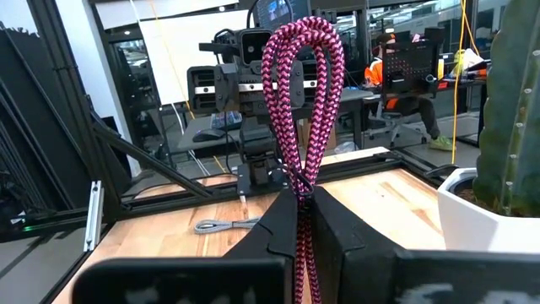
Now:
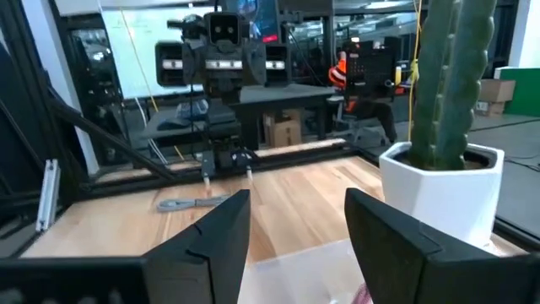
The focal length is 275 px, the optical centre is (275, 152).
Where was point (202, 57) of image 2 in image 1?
[235, 81]
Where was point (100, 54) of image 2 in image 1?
[140, 61]
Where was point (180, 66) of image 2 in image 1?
[212, 91]
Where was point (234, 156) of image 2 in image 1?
[270, 172]
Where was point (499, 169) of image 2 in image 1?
out of view
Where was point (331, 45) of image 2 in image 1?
[364, 38]
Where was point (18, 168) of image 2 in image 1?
[71, 173]
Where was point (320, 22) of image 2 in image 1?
[352, 16]
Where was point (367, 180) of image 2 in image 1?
[415, 199]
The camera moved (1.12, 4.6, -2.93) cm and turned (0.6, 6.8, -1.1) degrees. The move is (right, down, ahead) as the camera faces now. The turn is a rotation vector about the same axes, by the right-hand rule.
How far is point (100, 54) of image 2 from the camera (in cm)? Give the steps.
Same point in image 1: (140, 61)
Lens distortion: small
Corrected for the turn = (140, 61) rotated by (-0.6, -6.8, 1.1) degrees = (99, 55)
Shift in x = 99 - 100 = -1 px, too small to triangulate
Depth ≈ 314.1 cm
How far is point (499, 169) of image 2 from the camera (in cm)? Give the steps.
Same point in image 1: out of view, so can't triangulate
Depth ≈ 30.3 cm
